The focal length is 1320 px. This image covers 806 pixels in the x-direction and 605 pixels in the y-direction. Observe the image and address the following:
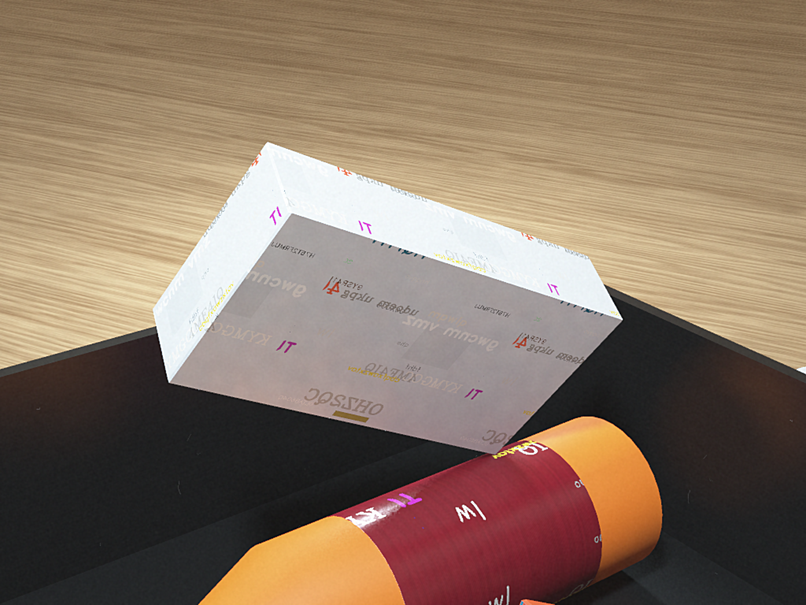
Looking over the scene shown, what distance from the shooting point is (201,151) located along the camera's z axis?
129.6 centimetres

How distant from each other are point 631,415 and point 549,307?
16.0 centimetres

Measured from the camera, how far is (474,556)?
0.561 meters

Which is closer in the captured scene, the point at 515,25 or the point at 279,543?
the point at 279,543

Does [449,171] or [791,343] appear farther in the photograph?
[449,171]

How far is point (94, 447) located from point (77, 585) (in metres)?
0.070

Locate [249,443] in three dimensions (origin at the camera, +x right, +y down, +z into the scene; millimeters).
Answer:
(-80, 74, 689)

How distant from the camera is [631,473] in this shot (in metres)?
0.616

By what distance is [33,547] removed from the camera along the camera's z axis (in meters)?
0.629

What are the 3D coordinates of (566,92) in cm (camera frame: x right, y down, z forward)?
(18.8, -24.1, 151.1)

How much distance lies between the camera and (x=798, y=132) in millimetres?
1369

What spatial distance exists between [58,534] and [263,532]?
0.106m

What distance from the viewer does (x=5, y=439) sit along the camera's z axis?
601mm

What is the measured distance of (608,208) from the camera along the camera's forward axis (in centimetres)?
115.3

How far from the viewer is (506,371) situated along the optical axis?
1.875 feet

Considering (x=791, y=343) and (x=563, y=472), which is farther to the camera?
(x=791, y=343)

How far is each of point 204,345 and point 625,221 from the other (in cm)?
67.6
